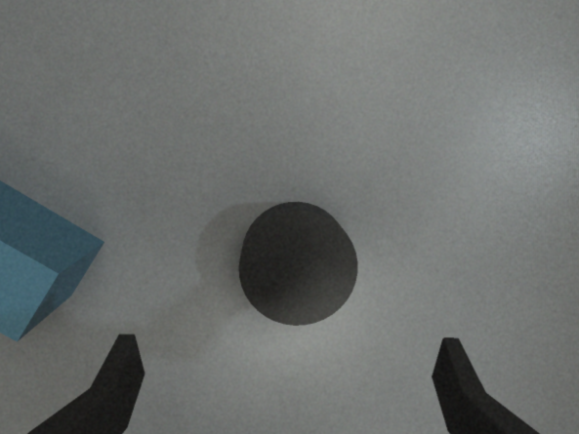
How far from the camera would you say the cap seen at <297, 264> is? Reply in plain English. 20.3 cm.
Along the viewing direction, how far away is point <566, 52>? Reply in plain English. That's 21.8 cm.
Need to know how much deeper point <489, 307> is than point <316, 215>. Reply in plain English. It's 4.1 cm farther away.
Next, the distance between point <489, 307> and the cap seen at <297, 264>. Reply in plain English. It's about 11.2 cm.
Based on this photo, what's the distance between point <459, 201> and point <20, 54>? Reply in plain English. Looks like 21.9 cm.
Distance from camera to point <139, 236>: does it exceed 30 cm? No.
